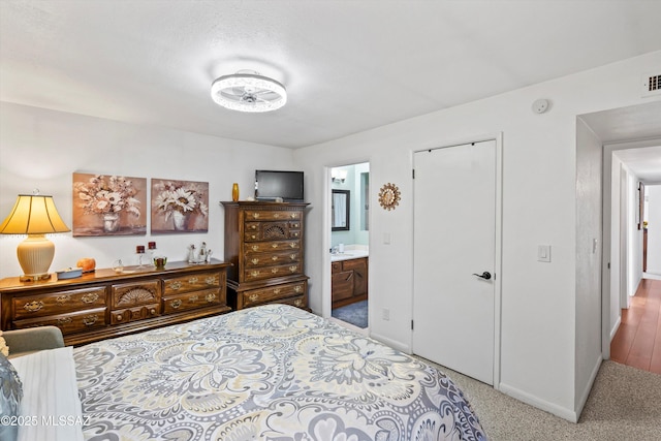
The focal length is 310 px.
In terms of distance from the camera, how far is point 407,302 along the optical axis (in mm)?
3168

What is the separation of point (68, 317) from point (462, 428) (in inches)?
118

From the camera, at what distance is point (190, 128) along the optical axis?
3486 millimetres

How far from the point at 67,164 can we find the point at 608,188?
512cm

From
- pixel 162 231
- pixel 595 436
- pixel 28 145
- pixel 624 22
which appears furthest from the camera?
pixel 162 231

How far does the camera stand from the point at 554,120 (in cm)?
218

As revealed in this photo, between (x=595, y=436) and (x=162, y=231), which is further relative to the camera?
(x=162, y=231)

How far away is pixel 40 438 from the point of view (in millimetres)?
941

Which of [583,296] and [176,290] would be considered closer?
[583,296]

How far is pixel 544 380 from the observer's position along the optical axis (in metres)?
2.25

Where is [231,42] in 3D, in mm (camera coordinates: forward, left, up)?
(1699, 543, 978)

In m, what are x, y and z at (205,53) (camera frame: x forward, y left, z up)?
(1.81, 0.74, 0.98)

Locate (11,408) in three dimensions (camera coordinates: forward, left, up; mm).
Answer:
(971, 1002, -591)

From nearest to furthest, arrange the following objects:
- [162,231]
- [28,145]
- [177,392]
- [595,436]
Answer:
[177,392] → [595,436] → [28,145] → [162,231]

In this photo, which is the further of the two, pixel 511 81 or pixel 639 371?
pixel 639 371

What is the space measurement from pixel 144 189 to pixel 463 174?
3.25 meters

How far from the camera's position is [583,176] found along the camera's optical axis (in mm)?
2266

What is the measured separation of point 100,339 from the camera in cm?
270

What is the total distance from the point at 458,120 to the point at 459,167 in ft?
1.37

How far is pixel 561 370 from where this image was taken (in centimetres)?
218

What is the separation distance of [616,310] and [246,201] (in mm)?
4731

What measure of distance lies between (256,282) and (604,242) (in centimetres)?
363

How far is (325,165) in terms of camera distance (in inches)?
161
